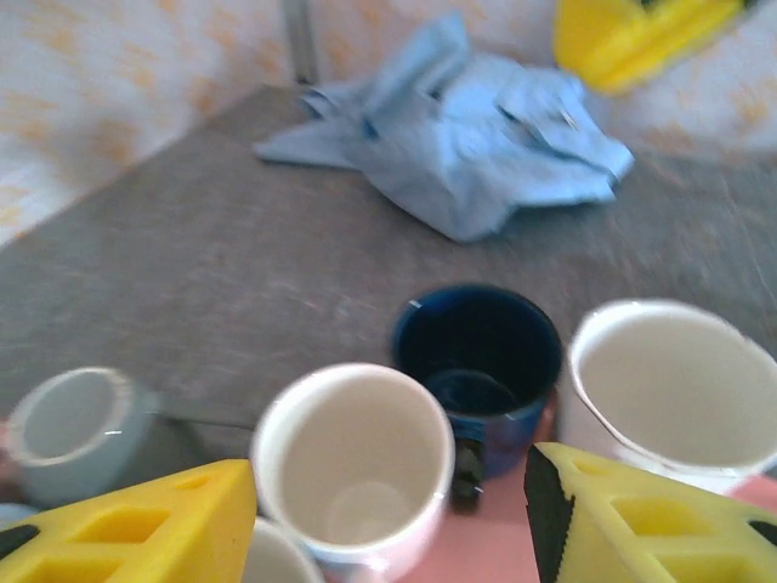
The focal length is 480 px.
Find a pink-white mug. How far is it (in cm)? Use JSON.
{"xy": [352, 468], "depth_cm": 26.2}
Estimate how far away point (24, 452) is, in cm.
20.6
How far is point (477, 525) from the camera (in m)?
0.264
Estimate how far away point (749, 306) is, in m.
0.365
